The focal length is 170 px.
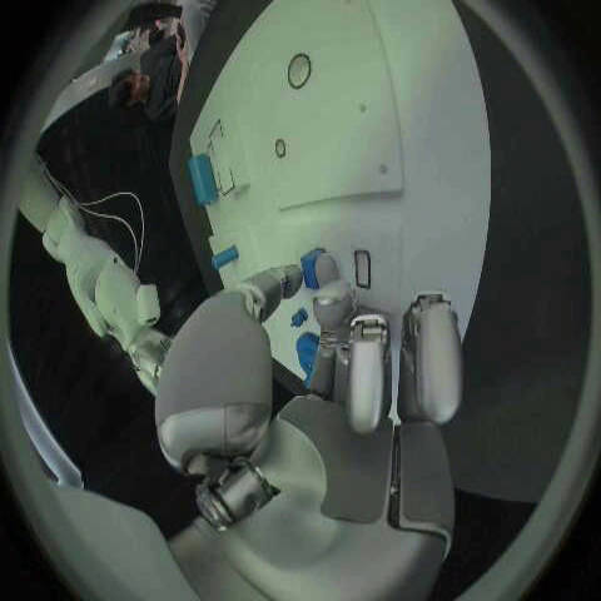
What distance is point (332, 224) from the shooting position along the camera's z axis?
0.400 ft

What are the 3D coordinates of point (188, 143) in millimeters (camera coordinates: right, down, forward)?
(-237, -258, 245)

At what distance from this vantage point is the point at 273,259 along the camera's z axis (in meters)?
0.19

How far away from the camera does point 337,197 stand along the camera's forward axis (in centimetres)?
10.7

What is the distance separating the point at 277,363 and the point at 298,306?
0.18 m

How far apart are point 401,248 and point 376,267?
20 millimetres

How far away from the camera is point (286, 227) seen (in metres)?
0.16

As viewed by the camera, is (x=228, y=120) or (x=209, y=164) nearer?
(x=228, y=120)

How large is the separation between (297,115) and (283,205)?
6.2cm

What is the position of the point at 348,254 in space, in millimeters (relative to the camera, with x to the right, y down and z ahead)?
(33, -26, 121)

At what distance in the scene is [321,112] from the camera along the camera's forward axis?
0.279ft

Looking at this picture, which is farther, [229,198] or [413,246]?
[229,198]

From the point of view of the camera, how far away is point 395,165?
0.247 feet

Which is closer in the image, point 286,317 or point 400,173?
point 400,173

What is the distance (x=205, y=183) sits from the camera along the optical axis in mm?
202

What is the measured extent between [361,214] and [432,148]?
0.186 ft

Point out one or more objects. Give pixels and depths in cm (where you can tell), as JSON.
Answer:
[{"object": "small blue peg", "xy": [312, 262], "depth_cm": 12.7}, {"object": "board", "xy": [376, 113]}]

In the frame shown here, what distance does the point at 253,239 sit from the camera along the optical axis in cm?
20.2
